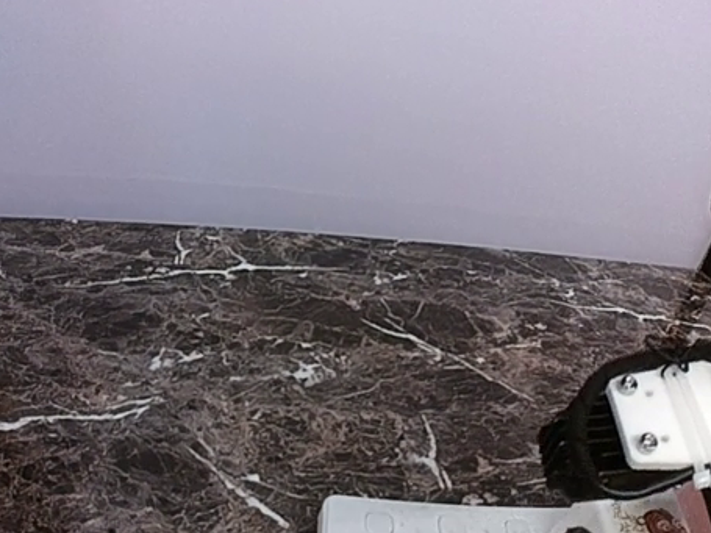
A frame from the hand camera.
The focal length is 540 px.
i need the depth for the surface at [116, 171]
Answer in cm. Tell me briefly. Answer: It's 56.6 cm away.
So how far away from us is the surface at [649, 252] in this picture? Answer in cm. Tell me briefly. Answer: Looks like 78.3 cm.
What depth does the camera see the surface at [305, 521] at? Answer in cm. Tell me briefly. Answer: That's 29.4 cm.
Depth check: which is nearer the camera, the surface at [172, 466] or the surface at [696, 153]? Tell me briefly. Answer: That would be the surface at [172, 466].
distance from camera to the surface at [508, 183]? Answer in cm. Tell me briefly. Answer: The surface at [508, 183] sits about 67.2 cm away.
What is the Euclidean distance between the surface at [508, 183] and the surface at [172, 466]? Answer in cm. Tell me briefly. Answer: roughly 53.3 cm
